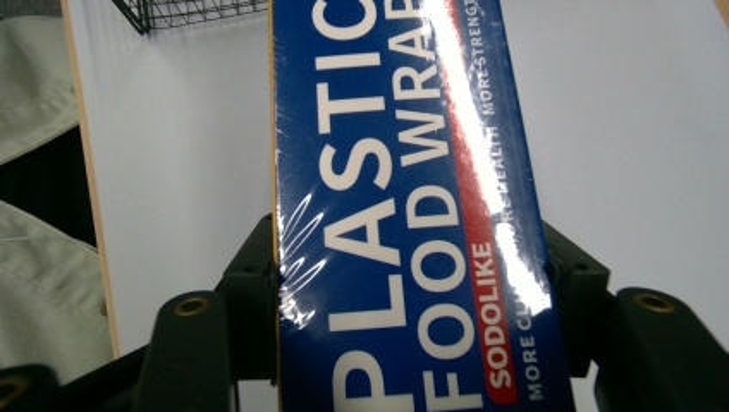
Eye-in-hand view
### How far back from the lens is pixel (377, 246)?
7.4cm.

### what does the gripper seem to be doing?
gripping a box of food wrap

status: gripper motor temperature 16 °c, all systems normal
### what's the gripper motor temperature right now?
the gripper motor is at 16 °c.

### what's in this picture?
a robot gripper is holding a blue box of plastic food wrap over a white table, with part of a black wire basket at the top edge.

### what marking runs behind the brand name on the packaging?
a red stripe

### Which one is closer to the lens, pixel (220, 172) or pixel (468, 28), in this image?
Pixel (468, 28).

